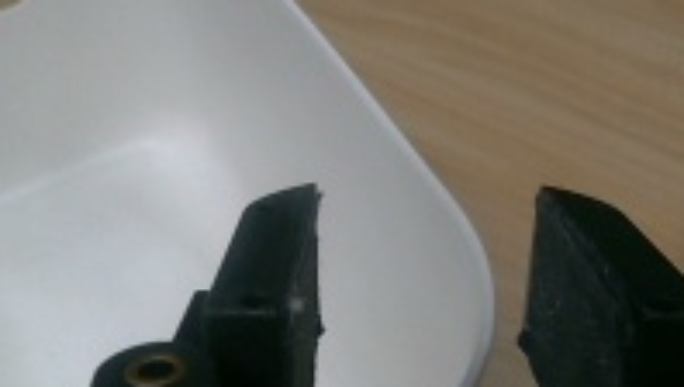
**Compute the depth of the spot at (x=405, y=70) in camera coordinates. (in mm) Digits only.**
390

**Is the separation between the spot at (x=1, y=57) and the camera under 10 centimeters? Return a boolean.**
false

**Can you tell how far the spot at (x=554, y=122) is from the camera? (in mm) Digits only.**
356

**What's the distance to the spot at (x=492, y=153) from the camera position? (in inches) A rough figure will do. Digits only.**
14

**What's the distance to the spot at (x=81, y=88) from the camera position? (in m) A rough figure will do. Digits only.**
0.32

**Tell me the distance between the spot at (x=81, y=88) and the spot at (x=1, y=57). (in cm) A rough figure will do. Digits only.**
3

